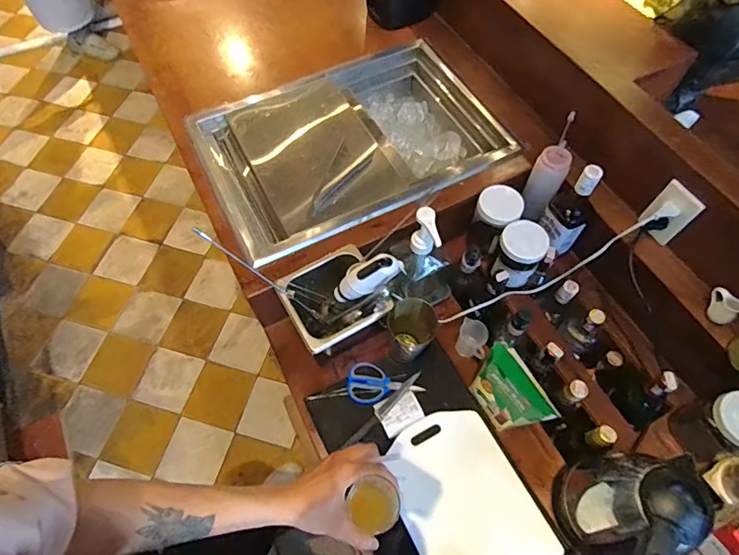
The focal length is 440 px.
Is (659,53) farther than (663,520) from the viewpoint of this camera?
Yes

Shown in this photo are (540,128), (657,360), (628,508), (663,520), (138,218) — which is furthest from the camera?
(138,218)

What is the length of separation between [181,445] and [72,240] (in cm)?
103.7

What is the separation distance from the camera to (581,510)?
0.705 metres

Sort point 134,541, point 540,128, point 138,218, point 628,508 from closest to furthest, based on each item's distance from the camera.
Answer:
1. point 134,541
2. point 628,508
3. point 540,128
4. point 138,218

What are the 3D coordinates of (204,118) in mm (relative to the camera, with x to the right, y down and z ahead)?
(-381, -368, 1030)

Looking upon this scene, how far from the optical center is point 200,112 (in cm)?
103.4

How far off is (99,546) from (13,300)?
5.820 ft

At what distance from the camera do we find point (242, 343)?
5.420 ft

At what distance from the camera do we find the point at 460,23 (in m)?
1.126

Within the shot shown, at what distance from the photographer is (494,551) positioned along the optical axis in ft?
2.448

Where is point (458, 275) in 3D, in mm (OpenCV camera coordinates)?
(204, -5, 1025)

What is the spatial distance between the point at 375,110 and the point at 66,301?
4.772 ft

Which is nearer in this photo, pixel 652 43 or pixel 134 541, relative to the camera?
pixel 134 541

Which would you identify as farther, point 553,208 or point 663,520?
point 553,208

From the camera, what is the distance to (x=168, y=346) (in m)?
1.669

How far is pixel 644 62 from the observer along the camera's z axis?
90.3cm

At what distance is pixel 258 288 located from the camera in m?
0.830

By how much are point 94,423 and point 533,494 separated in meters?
1.419

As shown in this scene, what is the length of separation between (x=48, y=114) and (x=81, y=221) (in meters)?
0.775

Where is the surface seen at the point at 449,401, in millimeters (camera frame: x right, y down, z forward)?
(158, 245, 879)

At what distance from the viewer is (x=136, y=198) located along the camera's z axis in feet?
6.753

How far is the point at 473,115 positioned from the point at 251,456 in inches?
48.70
